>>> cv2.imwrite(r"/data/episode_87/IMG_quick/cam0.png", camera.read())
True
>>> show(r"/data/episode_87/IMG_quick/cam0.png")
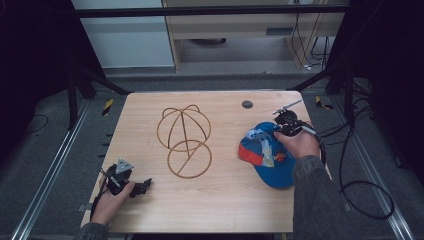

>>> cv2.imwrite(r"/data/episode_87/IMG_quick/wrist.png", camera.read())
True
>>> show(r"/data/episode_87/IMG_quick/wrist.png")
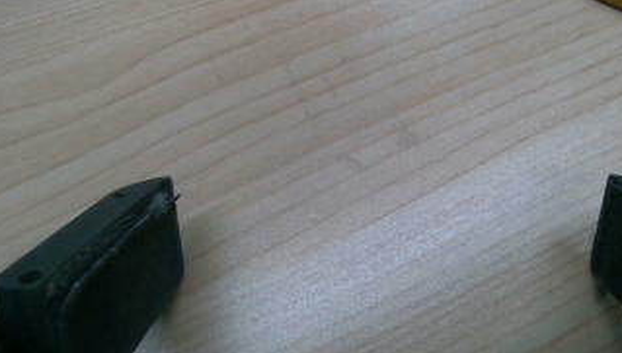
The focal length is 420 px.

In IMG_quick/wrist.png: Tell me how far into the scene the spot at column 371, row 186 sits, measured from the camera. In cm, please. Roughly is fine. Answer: The depth of the spot at column 371, row 186 is 12 centimetres.
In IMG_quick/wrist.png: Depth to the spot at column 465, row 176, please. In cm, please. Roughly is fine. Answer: The depth of the spot at column 465, row 176 is 12 centimetres.
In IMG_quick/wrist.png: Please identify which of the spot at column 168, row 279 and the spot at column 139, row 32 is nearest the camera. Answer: Weighing the spot at column 168, row 279 against the spot at column 139, row 32 for camera distance, the nearer is the spot at column 168, row 279.
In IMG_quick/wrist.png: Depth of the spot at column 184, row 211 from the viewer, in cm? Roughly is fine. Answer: Along the camera's viewing axis, the spot at column 184, row 211 is 12 centimetres out.
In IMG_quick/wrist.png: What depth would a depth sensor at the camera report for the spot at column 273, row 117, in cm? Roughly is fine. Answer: Looking through the camera, the spot at column 273, row 117 is about 13 centimetres away.
